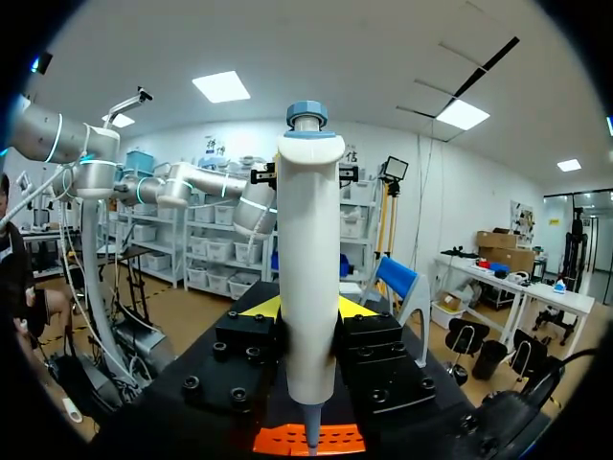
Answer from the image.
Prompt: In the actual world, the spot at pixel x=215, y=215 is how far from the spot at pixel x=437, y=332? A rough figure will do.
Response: 10 feet

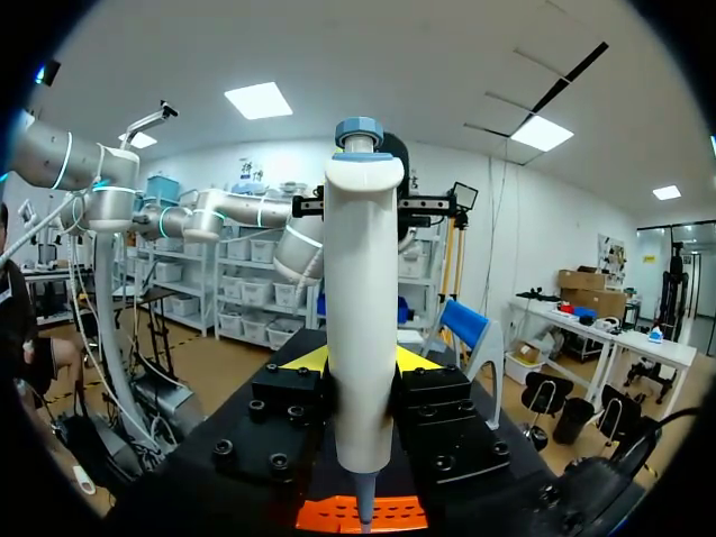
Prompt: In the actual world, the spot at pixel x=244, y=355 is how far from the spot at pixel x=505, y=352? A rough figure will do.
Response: 10 feet

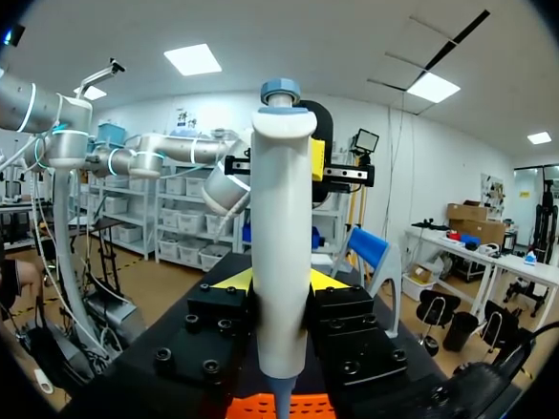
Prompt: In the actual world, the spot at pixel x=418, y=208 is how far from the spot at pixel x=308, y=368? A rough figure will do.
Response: 10 feet

